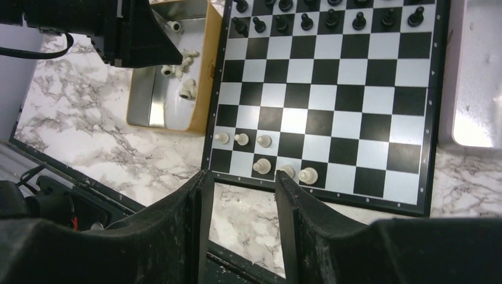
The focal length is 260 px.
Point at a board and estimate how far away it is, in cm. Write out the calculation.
Location: (331, 89)
Endpoints: (213, 86), (438, 109)
Size in the image = sqrt((438 - 213)^2 + (109 - 86)^2) = 226 px
Physical size: about 27.7 cm
Distance from the camera = focal length * physical size / size in the image = 260 * 27.7 / 226 = 31.9 cm
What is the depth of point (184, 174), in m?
0.391
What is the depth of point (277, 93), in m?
0.335
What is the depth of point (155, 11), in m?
0.399
